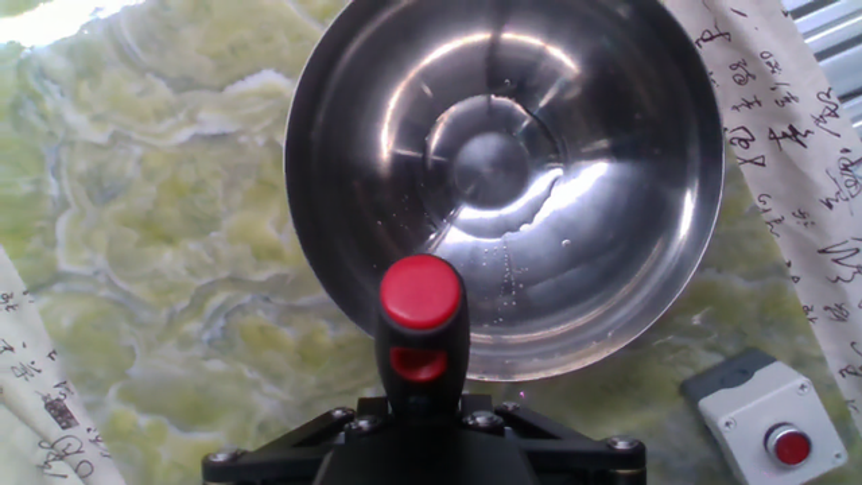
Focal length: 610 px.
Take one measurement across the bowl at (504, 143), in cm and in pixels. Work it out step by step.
Actual span ≈ 27.5 cm
Edges: (288, 190), (721, 190)
Span in pixels = 721 - 288 = 433 px
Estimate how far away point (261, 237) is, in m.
0.531
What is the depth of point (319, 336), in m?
0.538
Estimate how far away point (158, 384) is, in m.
0.547
